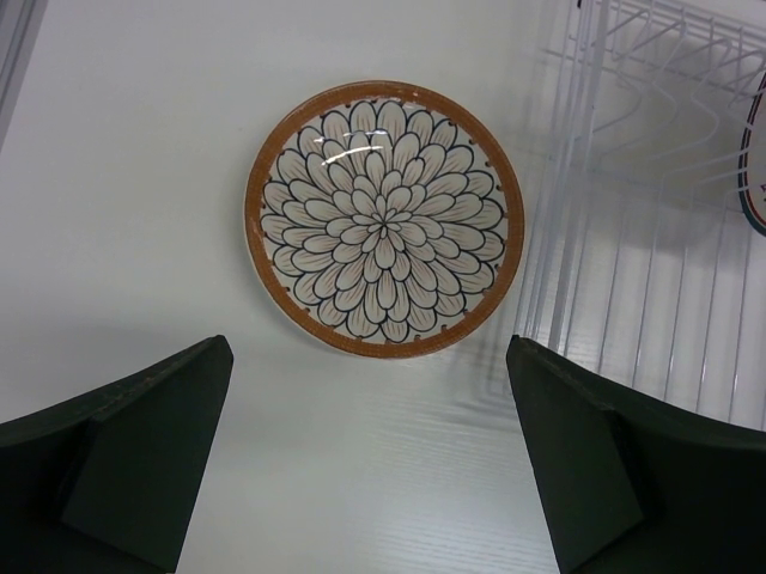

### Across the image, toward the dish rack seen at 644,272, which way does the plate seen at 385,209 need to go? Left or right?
Right.

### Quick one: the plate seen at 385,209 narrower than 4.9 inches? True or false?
False.

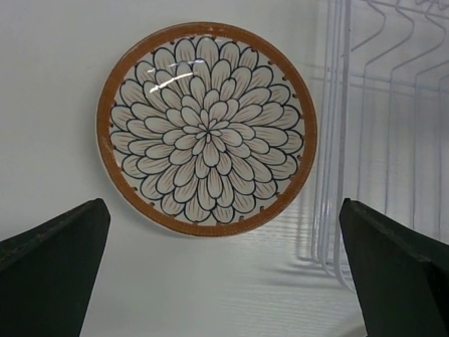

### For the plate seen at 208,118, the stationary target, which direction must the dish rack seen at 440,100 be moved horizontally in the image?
Left.

